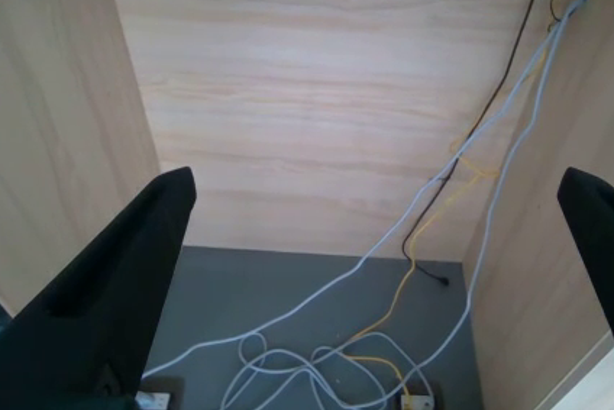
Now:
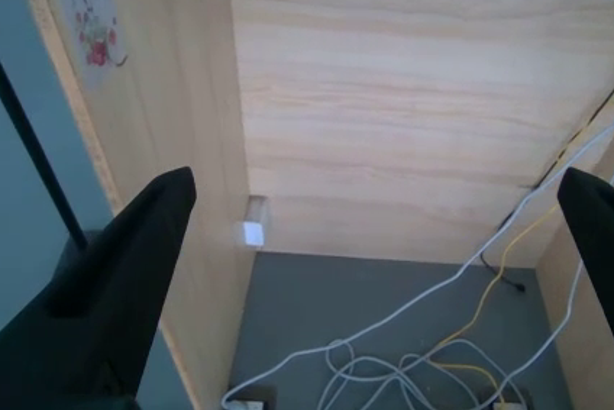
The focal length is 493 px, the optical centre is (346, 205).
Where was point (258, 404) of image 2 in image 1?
[164, 396]
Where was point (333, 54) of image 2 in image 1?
[221, 45]
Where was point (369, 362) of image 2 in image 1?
[282, 355]
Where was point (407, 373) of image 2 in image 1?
[317, 365]
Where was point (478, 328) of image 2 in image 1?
[393, 320]
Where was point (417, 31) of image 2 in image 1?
[299, 22]
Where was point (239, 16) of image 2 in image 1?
[123, 8]
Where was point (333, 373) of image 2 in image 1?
[243, 364]
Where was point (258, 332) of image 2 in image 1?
[174, 322]
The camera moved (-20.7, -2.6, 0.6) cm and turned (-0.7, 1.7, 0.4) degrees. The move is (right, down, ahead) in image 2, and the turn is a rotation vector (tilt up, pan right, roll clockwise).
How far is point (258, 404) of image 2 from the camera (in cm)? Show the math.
Match in image 1: (164, 396)
Lens distortion: small
With the camera's turn undone = (164, 396) rotated by (0.7, -1.7, -0.4) degrees = (149, 393)
Shift in x = 149 - 258 = -109 px
Pixels from centre = 149 - 346 = -197 px
Depth = (focal length * move right - pixels from centre * move ahead) / shift = (493 * (-20.7) - (-197) * 0.6) / (-109) = (-10205.1 - (-118.2)) / (-109) = -10086.9 / (-109) = 92.5 cm
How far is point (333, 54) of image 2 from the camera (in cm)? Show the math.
Match in image 1: (221, 45)
Lens distortion: small
With the camera's turn undone = (221, 45) rotated by (0.7, -1.7, -0.4) degrees = (204, 38)
Shift in x = 204 - 333 = -129 px
Pixels from centre = 204 - 346 = -142 px
Depth = (focal length * move right - pixels from centre * move ahead) / shift = (493 * (-20.7) - (-142) * 0.6) / (-129) = (-10205.1 - (-85.2)) / (-129) = -10119.9 / (-129) = 78.4 cm
